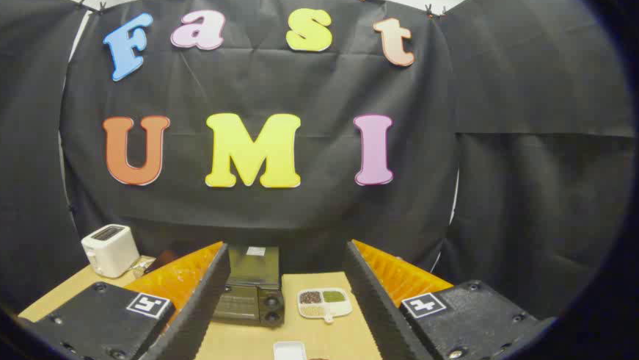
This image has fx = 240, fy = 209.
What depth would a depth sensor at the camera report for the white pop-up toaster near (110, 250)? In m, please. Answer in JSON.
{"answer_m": 0.498}
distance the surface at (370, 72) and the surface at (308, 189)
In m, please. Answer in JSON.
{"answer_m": 0.587}
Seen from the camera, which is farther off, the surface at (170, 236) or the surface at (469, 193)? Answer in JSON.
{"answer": "surface at (469, 193)"}
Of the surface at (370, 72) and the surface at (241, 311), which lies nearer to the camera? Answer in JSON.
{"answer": "surface at (241, 311)"}
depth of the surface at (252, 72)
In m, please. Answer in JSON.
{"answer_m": 0.779}
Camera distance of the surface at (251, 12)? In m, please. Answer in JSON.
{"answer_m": 0.706}
